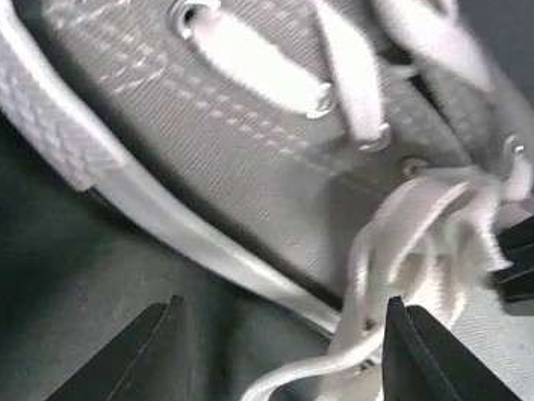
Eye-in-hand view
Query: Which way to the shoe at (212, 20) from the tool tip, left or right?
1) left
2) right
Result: 1
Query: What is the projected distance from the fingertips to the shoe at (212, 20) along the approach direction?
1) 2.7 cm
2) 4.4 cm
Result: 1
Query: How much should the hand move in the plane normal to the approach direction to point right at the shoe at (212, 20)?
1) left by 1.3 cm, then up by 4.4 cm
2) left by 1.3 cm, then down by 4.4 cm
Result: 1
